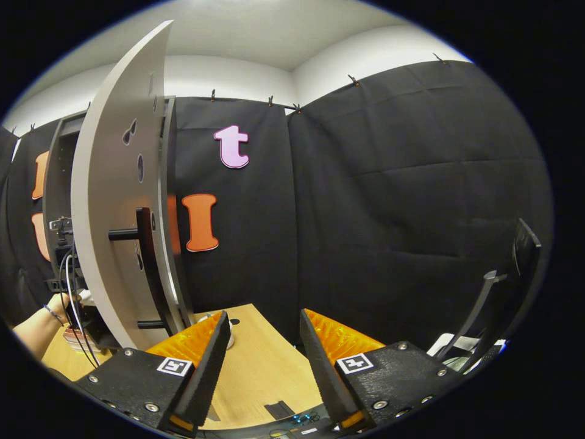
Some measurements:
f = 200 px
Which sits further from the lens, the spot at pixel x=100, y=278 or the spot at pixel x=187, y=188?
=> The spot at pixel x=187, y=188
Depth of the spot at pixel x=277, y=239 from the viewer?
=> 109.8 cm
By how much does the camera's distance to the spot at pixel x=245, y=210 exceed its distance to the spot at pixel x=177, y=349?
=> 93.9 cm
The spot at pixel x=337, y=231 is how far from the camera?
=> 93.2 cm
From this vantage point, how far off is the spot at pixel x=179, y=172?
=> 82.6 cm
